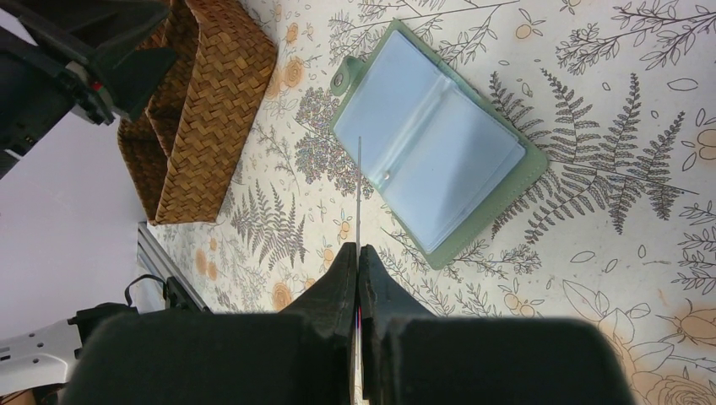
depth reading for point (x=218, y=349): 3.1 cm
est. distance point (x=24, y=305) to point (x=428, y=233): 81.6 cm
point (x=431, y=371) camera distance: 3.0 cm
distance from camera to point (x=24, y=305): 67.5 cm
